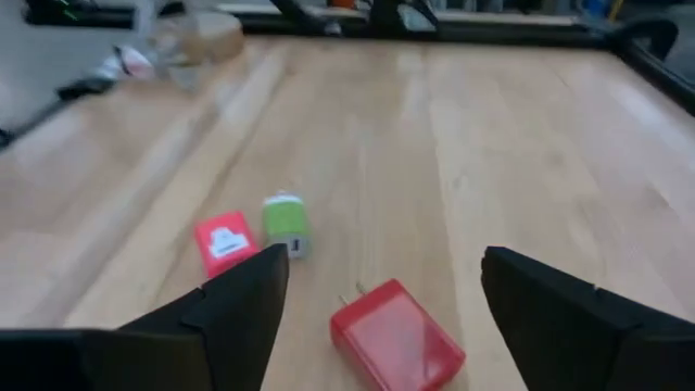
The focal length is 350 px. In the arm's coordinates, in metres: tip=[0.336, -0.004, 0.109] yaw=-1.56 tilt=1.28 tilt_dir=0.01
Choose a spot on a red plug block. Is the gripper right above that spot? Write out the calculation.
Red plug block: at (406, 357)
Where the gripper would land: (370, 380)
Offset right in the image ≈ 0.018 m
Offset up in the image ≈ 0.011 m
Image right, in the arm's axes = (cos(yaw), sin(yaw)) = (cos(-1.56), sin(-1.56)) = (0.011, -1.000)
Image up, in the arm's axes = (-sin(yaw), cos(yaw)) = (1.000, 0.011)
Move = offset right · image right + offset up · image up = 0.018 · (0.011, -1.000) + 0.011 · (1.000, 0.011) = (0.011, -0.018) m
Goal = tip + move = (0.336, -0.004) + (0.011, -0.018) = (0.347, -0.022) m
Distance to move = √(0.011² + (-0.018)²) = 0.021 m
Lined up (within 0.02 m)? 0.021 ≥ 0.02, so no
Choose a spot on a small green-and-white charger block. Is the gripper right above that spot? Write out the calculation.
Small green-and-white charger block: at (286, 223)
Where the gripper would land: (370, 380)
Offset right in the image ≈ -0.051 m
Offset up in the image ≈ 0.099 m
Image right, in the arm's axes = (cos(yaw), sin(yaw)) = (cos(-1.56), sin(-1.56)) = (0.011, -1.000)
Image up, in the arm's axes = (-sin(yaw), cos(yaw)) = (1.000, 0.011)
Move = offset right · image right + offset up · image up = -0.051 · (0.011, -1.000) + 0.099 · (1.000, 0.011) = (0.098, 0.052) m
Goal = tip + move = (0.336, -0.004) + (0.098, 0.052) = (0.434, 0.048) m
Distance to move = √(0.098² + 0.052²) = 0.111 m
Lined up (within 0.02 m)? 0.111 ≥ 0.02, so no
